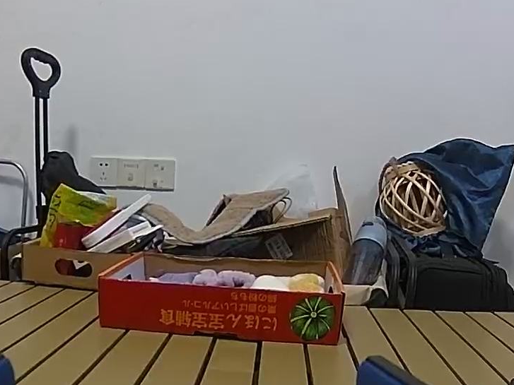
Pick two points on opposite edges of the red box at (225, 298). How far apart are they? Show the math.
True span ~ 32.8 cm
Edges: (98, 292), (343, 304)
Apparent span = sqrt((343 - 98)**2 + (304 - 292)**2) = 245 px
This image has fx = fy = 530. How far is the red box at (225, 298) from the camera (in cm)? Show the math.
Distance = focal length * true span / apparent span = 530 * 32.8 / 245 = 71.0 cm
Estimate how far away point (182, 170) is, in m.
1.505
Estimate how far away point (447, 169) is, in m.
1.182
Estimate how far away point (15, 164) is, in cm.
159.5
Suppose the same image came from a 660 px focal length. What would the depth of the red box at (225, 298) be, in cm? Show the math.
Distance = focal length * true span / apparent span = 660 * 32.8 / 245 = 88.4 cm
